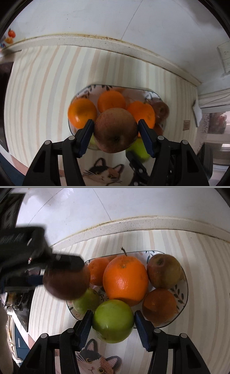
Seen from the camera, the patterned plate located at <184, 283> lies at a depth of 14 cm.
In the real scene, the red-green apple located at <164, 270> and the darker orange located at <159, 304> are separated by 5 cm, point to point.
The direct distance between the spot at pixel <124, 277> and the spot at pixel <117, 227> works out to 23 cm.
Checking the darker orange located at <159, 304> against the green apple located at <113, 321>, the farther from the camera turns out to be the darker orange.
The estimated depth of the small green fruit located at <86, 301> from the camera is 16 cm.
